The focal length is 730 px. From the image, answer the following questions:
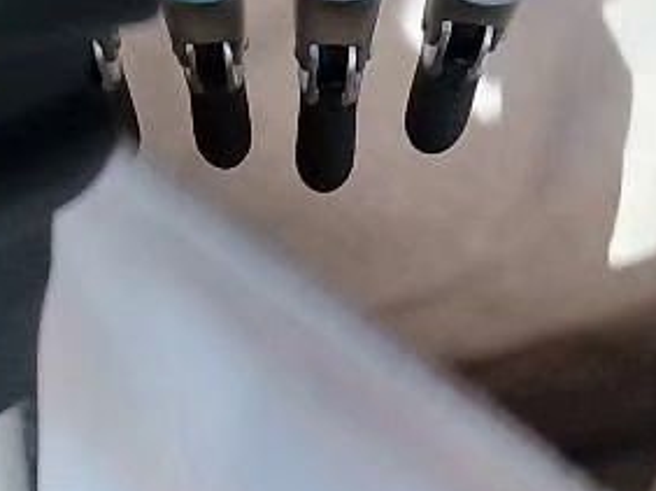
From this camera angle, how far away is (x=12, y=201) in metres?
0.057

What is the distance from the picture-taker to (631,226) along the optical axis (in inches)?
12.75

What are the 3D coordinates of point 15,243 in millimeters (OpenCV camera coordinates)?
(-26, 0, 60)

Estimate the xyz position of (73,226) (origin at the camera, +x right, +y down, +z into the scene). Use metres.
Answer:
(-0.063, -0.005, 0.178)

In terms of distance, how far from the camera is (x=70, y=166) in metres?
0.061

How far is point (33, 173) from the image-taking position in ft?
0.191

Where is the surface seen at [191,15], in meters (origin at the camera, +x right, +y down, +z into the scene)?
(-0.027, -0.044, 0.147)

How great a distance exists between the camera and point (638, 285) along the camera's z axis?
331mm

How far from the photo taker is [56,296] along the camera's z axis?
0.166m

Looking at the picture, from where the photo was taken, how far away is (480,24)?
0.148 meters

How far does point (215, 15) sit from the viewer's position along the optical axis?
0.484 feet

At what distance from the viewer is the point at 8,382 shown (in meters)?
0.065
